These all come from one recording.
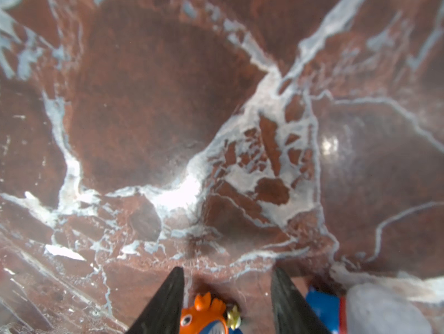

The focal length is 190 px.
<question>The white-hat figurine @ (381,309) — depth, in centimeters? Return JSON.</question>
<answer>{"value_cm": 7.5}</answer>
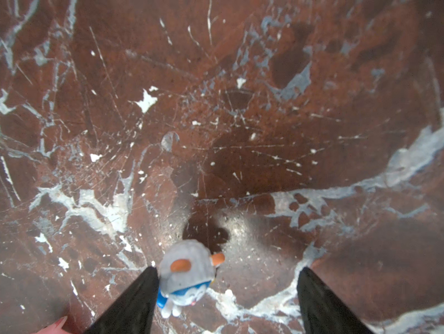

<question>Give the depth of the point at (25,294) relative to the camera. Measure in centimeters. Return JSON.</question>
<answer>{"value_cm": 17.1}</answer>
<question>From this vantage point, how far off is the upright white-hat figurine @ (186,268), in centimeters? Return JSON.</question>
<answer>{"value_cm": 9.8}</answer>
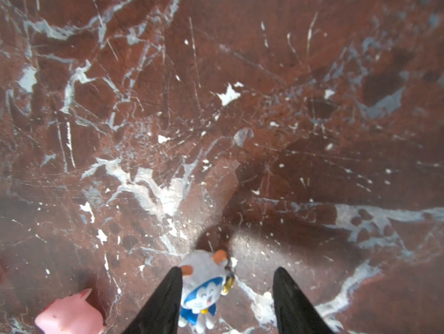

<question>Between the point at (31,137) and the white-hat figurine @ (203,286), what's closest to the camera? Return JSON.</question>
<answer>{"value": "white-hat figurine @ (203,286)"}</answer>
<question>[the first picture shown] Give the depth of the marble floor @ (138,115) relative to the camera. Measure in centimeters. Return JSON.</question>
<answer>{"value_cm": 7.2}</answer>
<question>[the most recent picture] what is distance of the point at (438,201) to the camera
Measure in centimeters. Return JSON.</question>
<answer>{"value_cm": 8.9}</answer>
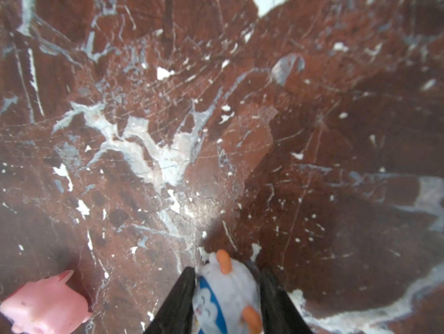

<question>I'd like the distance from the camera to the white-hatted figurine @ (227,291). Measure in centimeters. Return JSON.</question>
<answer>{"value_cm": 7.4}</answer>
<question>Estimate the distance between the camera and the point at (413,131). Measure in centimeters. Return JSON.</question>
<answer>{"value_cm": 6.5}</answer>
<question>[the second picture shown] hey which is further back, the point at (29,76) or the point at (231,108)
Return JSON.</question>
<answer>{"value": "point at (29,76)"}</answer>
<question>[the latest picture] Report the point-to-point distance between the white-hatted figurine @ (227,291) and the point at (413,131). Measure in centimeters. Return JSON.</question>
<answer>{"value_cm": 8.8}</answer>
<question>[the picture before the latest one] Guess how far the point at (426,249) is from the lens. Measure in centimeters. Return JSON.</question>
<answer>{"value_cm": 9.3}</answer>
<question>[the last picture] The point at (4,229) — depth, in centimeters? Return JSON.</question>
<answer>{"value_cm": 14.9}</answer>
